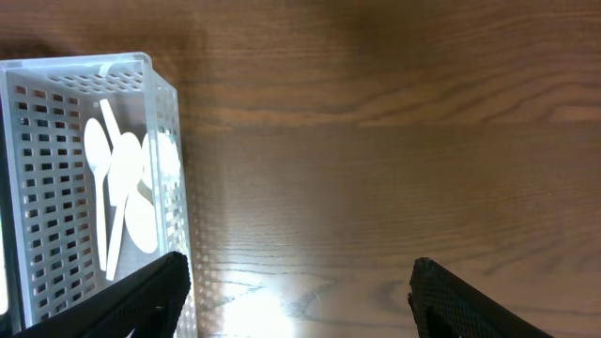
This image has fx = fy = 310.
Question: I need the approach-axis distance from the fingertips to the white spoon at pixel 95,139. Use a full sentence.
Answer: In the gripper's forward direction, the gap from the tips to the white spoon at pixel 95,139 measures 0.233 meters.

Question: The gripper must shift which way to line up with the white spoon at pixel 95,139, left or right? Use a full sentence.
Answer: For alignment with the white spoon at pixel 95,139, the direction of travel is left.

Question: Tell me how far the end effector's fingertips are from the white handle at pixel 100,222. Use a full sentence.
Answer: The separation between the fingertips and the white handle at pixel 100,222 measures 0.323 meters.

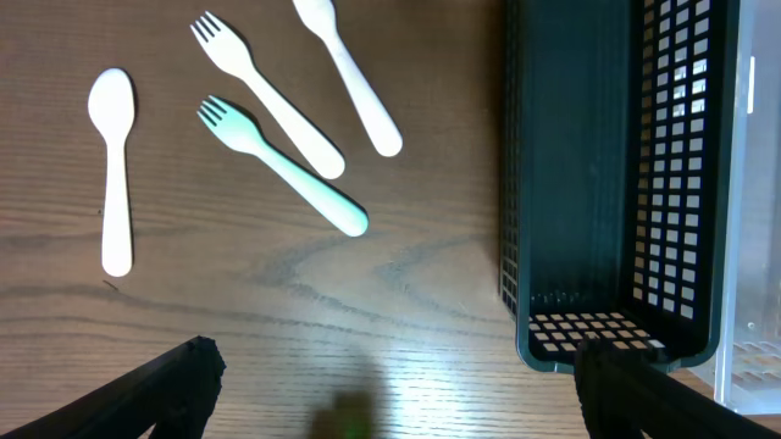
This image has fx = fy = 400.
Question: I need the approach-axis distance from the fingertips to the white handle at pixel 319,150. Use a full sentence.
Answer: In the gripper's forward direction, the gap from the tips to the white handle at pixel 319,150 measures 0.229 meters.

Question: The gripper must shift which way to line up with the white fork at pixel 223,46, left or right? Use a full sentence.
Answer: For alignment with the white fork at pixel 223,46, the direction of travel is left.

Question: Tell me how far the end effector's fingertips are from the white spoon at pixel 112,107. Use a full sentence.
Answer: The separation between the fingertips and the white spoon at pixel 112,107 measures 0.320 meters.

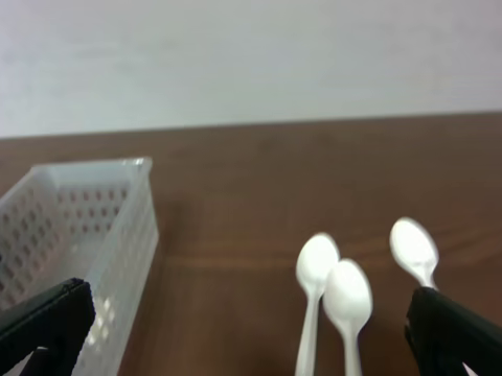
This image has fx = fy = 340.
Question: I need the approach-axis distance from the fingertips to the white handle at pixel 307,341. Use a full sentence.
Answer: In the gripper's forward direction, the gap from the tips to the white handle at pixel 307,341 measures 0.114 meters.

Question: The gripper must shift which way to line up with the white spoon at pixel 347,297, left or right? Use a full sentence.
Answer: For alignment with the white spoon at pixel 347,297, the direction of travel is right.

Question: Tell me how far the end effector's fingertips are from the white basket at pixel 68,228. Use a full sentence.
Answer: The separation between the fingertips and the white basket at pixel 68,228 measures 0.326 meters.

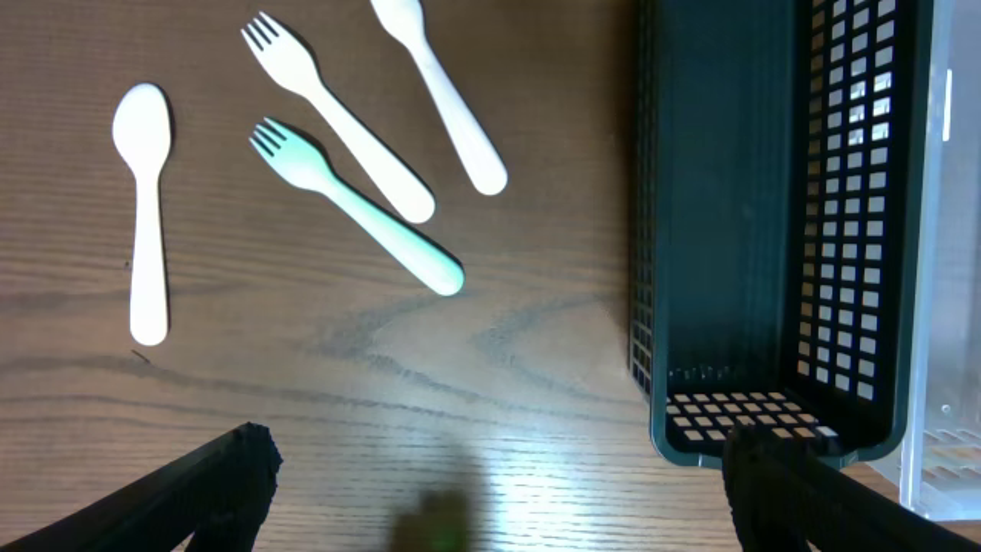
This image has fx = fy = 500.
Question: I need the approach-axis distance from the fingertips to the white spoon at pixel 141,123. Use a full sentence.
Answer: In the gripper's forward direction, the gap from the tips to the white spoon at pixel 141,123 measures 0.239 meters.

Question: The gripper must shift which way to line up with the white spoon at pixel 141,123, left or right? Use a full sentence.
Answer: For alignment with the white spoon at pixel 141,123, the direction of travel is left.

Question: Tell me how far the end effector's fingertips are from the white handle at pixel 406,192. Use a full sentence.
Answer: The separation between the fingertips and the white handle at pixel 406,192 measures 0.235 meters.

